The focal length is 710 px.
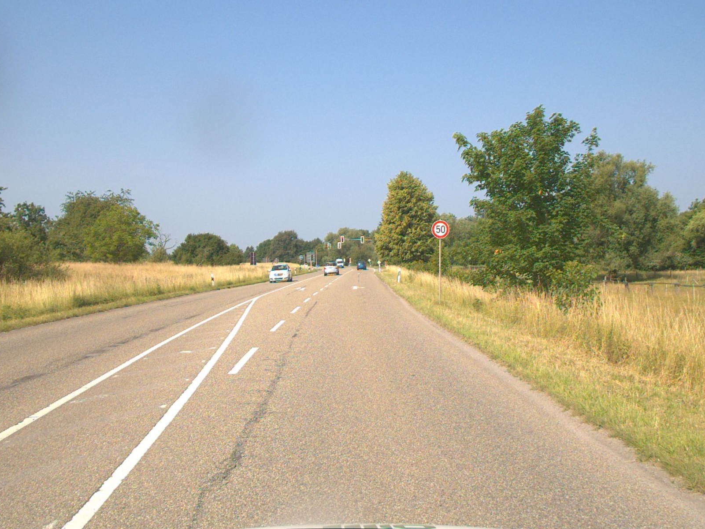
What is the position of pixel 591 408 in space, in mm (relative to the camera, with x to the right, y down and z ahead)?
(2437, 1401, 7297)

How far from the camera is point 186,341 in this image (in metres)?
13.9

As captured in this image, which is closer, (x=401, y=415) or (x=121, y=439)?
(x=121, y=439)

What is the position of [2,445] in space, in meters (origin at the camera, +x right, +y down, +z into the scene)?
(-2.97, 1.46, 6.00)

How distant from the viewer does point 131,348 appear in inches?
504

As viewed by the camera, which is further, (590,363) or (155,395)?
(590,363)

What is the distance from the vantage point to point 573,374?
894cm

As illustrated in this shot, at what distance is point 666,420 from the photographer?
259 inches

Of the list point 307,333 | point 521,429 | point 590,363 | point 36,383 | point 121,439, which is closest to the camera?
point 121,439

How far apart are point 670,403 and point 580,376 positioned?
5.23ft

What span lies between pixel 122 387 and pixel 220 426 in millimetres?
2686

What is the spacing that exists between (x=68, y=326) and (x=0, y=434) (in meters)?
11.9

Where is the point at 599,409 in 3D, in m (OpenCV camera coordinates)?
(2.46, 1.37, 7.14)

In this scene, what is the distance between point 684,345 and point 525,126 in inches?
557

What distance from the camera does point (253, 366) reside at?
1060cm

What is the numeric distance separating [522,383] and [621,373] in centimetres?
193

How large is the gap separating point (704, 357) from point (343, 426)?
5.20 m

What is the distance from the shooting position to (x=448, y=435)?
21.1ft

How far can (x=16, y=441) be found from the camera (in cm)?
617

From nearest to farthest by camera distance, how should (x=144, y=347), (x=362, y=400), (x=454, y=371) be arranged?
(x=362, y=400), (x=454, y=371), (x=144, y=347)

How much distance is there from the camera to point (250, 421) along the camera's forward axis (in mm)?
6929

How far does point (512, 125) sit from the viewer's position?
83.1 ft
